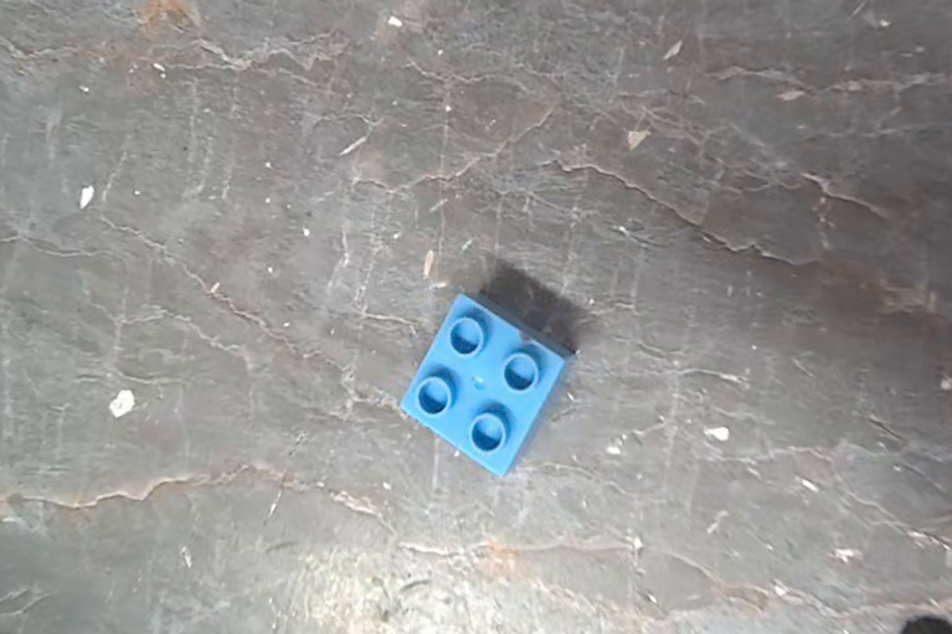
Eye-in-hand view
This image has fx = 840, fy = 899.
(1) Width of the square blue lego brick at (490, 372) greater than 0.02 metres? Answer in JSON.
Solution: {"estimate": true}
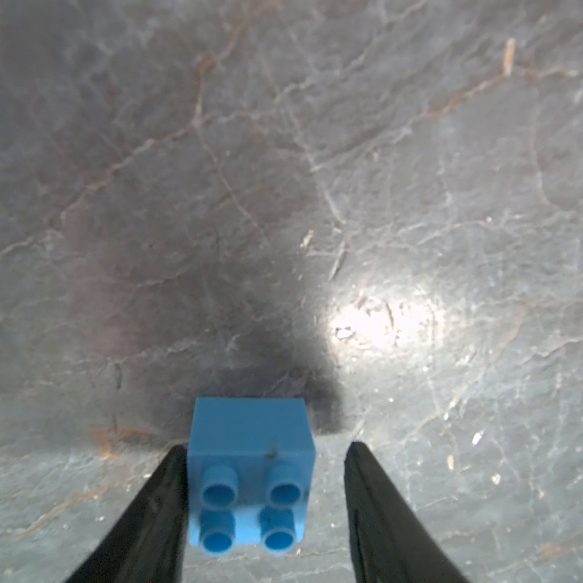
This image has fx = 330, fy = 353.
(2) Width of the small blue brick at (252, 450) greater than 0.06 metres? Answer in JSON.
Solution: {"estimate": false}
